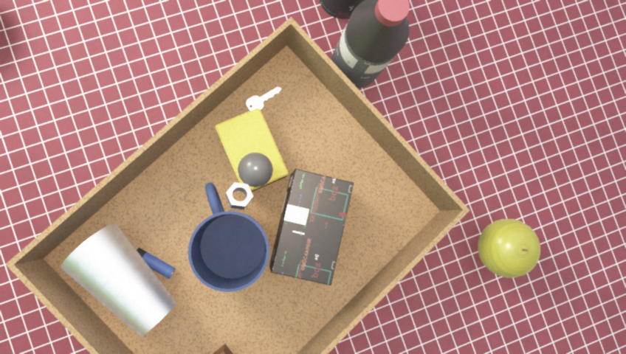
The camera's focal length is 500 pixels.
**Question:** Given the bottle seen at column 371, row 40 and the key seen at column 260, row 100, return the one closer to the camera.
**Answer:** The bottle

**Question:** Is the surface at column 581, row 29 further away from the camera than the battery seen at column 156, row 264?
**Answer:** Yes

**Question:** Estimate the distance that separates the key seen at column 260, row 100 and the battery seen at column 156, row 264. Use millimeters.
**Answer:** 233 mm

**Question:** Estimate how far from the lens the box seen at column 311, row 226 is. Use millimeters.
**Answer:** 543 mm

**Question:** Could you estimate how far the surface at column 354, row 240 is from the camera (millimeters)?
**Answer:** 623 mm

**Question:** What's the distance from my viewpoint to the surface at column 348, row 256 (millimeters)?
**Answer:** 621 mm

